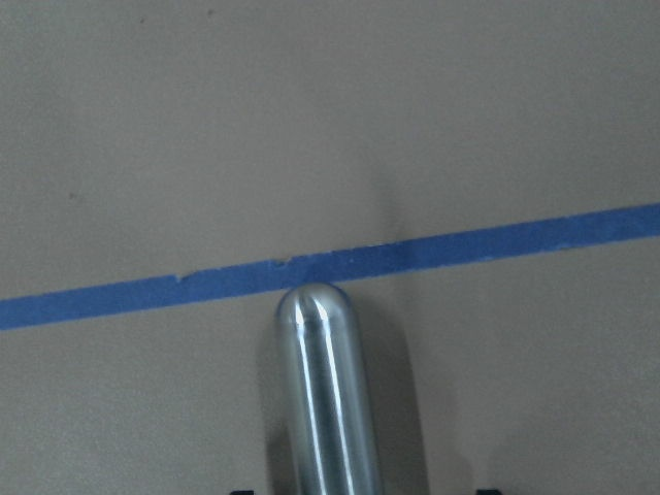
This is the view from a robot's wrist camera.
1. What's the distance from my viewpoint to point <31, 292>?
About 15.4 centimetres.
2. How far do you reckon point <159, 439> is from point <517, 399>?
About 11.5 centimetres.
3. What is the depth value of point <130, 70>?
About 14.7 centimetres.
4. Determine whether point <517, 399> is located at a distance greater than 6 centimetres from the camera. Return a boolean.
True
